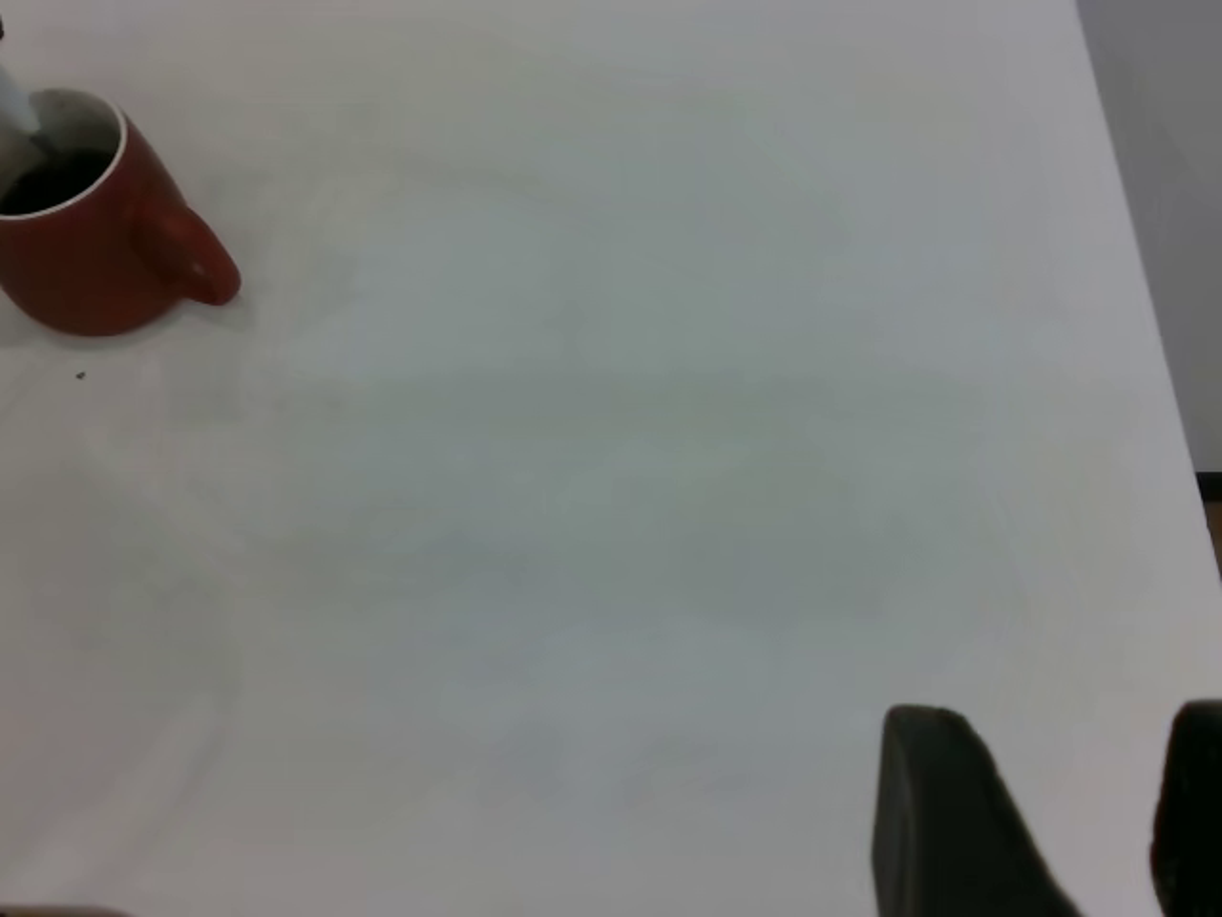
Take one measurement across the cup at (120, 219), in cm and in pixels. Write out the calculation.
True size ≈ 11.0 cm
Edges: (120, 109), (120, 333)
Size in pixels = 333 − 109 = 224 px
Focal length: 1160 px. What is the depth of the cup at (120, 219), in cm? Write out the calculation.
Depth = focal length × true size / size in pixels = 1160 × 11.0 / 224 = 57.0 cm
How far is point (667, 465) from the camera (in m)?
0.54
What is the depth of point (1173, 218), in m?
0.84
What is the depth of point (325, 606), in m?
0.51
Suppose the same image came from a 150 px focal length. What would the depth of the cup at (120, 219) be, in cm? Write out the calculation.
Depth = focal length × true size / size in pixels = 150 × 11.0 / 224 = 7.4 cm
